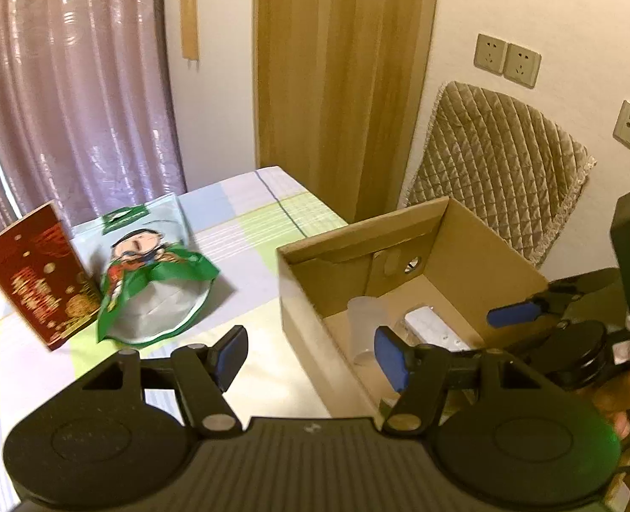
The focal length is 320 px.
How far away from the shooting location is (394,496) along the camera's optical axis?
4.0cm

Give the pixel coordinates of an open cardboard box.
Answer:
(302, 282)

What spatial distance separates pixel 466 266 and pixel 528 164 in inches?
15.51

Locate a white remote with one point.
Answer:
[439, 331]

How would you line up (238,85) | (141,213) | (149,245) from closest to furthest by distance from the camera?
(149,245)
(141,213)
(238,85)

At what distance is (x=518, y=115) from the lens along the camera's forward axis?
1.674ft

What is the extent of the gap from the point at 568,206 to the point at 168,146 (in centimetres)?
135.3

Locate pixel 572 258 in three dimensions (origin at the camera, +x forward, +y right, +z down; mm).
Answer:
(556, 600, 6)

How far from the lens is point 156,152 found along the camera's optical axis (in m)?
1.149

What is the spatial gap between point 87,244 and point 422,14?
2.746 ft

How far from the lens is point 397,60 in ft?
2.032

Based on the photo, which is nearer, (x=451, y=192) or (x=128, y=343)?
(x=128, y=343)

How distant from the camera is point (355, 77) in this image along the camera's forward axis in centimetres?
58.8

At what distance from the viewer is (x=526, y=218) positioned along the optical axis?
0.560 m

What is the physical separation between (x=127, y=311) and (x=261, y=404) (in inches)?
6.41

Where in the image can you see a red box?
(39,282)

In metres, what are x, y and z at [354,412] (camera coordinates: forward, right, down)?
(0.191, 0.026, 0.104)

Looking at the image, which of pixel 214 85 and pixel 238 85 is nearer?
pixel 238 85

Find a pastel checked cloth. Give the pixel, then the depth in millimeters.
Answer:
(252,222), 462 millimeters

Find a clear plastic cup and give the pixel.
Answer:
(364, 327)

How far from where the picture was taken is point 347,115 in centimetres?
64.4

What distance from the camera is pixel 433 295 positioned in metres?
0.374

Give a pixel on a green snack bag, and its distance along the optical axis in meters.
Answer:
(149,282), 0.289 meters
